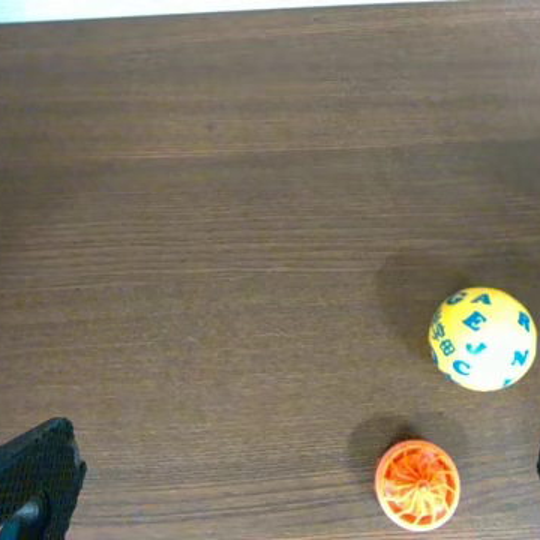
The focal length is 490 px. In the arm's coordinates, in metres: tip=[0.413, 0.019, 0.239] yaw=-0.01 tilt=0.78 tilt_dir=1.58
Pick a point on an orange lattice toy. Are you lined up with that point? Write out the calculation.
Orange lattice toy: pixel (419, 477)
Where the gripper would land, going straight down: (320, 435)
Gap right in the picture ≈ 0.060 m
Gap up in the picture ≈ -0.023 m
Picture right, in the arm's axes = (cos(yaw), sin(yaw)) = (cos(-0.01), sin(-0.01)) = (1.000, -0.010)
Picture up, in the arm's axes = (-sin(yaw), cos(yaw)) = (0.010, 1.000)
Move = gap right × picture right + gap up × picture up = 0.060 × (1.000, -0.010) + (-0.023) × (0.010, 1.000) = (0.060, -0.024) m
Target = tip + move = (0.413, 0.019) + (0.060, -0.024) = (0.473, -0.005) m
Distance to move = √(0.060² + (-0.024)²) = 0.065 m
Lined up (within 0.02 m)? 0.065 ≥ 0.02, so no
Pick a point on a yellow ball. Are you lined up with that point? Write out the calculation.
Yellow ball: pixel (482, 336)
Where the gripper would land, going straight down: (320, 435)
Gap right in the picture ≈ 0.095 m
Gap up in the picture ≈ 0.058 m
Picture right, in the arm's axes = (cos(yaw), sin(yaw)) = (cos(-0.01), sin(-0.01)) = (1.000, -0.010)
Picture up, in the arm's axes = (-sin(yaw), cos(yaw)) = (0.010, 1.000)
Move = gap right × picture right + gap up × picture up = 0.095 × (1.000, -0.010) + 0.058 × (0.010, 1.000) = (0.096, 0.057) m
Target = tip + move = (0.413, 0.019) + (0.096, 0.057) = (0.509, 0.076) m
Distance to move = √(0.096² + 0.057²) = 0.112 m
Lined up (within 0.02 m)? 0.112 ≥ 0.02, so no
